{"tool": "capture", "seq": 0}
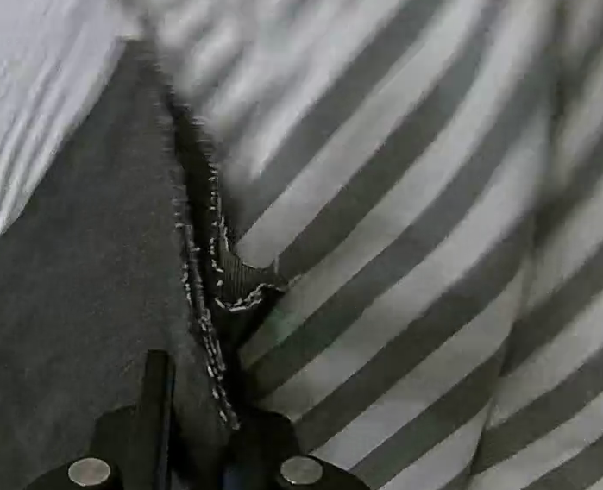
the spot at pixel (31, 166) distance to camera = 20cm.
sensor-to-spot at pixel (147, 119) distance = 15cm.
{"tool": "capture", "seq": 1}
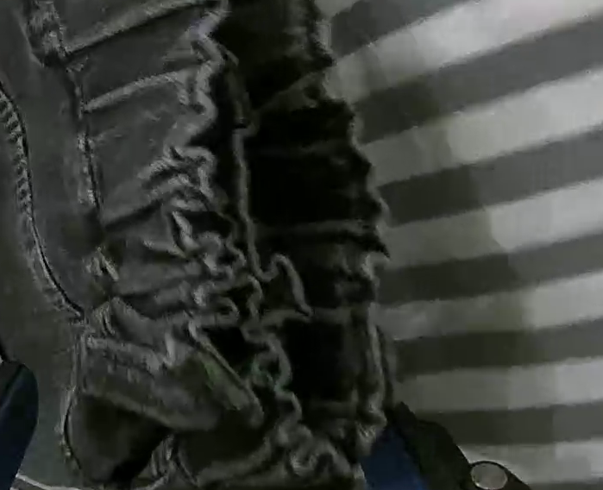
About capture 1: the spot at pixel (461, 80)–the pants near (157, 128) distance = 5cm.
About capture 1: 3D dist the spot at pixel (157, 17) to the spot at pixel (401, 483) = 8cm.
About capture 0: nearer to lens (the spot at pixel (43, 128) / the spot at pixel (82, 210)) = The spot at pixel (82, 210).
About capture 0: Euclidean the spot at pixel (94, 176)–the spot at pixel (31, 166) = 5cm.
